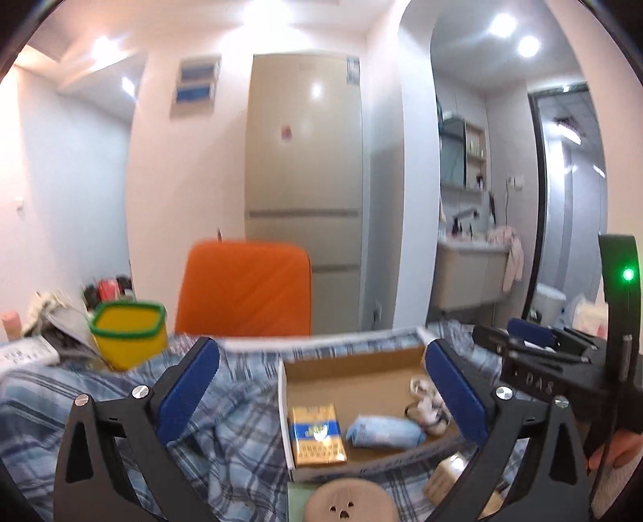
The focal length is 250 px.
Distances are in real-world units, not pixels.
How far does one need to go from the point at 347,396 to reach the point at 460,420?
275 millimetres

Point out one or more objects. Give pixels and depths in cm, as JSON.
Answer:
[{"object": "light-blue soft pack", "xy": [383, 432], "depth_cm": 21.7}, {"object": "blue plaid cloth", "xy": [225, 433], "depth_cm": 22.5}, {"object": "gold-and-blue packet", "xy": [317, 435], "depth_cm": 22.4}, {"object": "tall beige fridge", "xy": [305, 160], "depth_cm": 97.9}]

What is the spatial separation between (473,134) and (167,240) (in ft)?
8.258

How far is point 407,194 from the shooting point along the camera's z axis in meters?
1.180

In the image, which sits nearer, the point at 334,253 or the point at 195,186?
the point at 334,253

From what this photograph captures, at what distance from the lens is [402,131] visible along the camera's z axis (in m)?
1.110

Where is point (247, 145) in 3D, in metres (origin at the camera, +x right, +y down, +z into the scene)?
(-0.304, -0.513, 0.917)

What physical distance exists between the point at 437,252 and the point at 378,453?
1408mm

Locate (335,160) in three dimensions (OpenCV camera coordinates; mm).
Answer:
(68, -467, 1004)

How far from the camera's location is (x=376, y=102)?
133.9 cm

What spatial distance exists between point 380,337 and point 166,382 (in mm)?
465

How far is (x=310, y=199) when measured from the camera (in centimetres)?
102.2

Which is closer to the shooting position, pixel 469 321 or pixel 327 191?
pixel 327 191

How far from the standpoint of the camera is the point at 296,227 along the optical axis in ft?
3.410

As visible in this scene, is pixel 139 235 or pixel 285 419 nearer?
pixel 285 419

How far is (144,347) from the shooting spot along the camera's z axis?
0.950 feet

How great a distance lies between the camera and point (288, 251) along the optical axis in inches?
20.75

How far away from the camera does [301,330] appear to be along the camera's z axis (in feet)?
1.638
